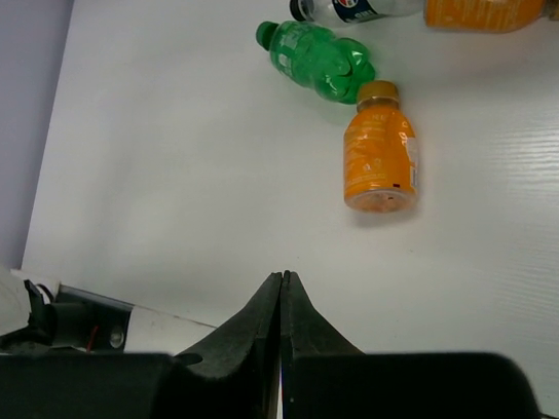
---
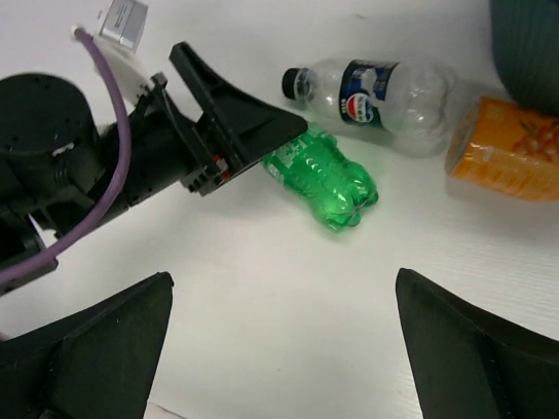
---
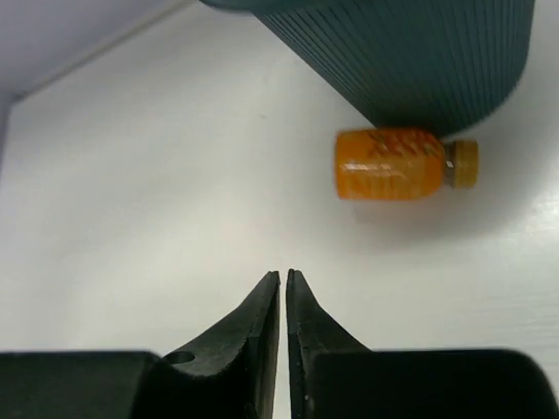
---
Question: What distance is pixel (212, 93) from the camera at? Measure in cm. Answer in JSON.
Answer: {"result_cm": 55.8}

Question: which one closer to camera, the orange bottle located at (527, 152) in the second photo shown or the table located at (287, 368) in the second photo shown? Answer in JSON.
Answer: {"result": "orange bottle"}

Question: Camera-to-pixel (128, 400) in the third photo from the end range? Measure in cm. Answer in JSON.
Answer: {"result_cm": 3.2}

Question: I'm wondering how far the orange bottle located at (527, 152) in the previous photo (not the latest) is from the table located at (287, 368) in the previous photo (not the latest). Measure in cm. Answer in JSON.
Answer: {"result_cm": 29.1}

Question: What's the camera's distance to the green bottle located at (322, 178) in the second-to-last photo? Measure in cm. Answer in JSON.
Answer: {"result_cm": 34.0}

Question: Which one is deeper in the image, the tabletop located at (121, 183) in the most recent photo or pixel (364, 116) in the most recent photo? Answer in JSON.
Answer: {"result": "tabletop located at (121, 183) in the most recent photo"}

